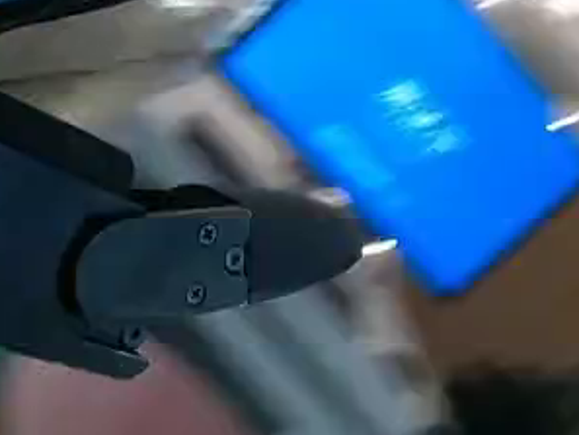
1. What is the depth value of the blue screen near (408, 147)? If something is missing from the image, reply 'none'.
approx. 1.203 m
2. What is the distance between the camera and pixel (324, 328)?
approx. 1.094 m
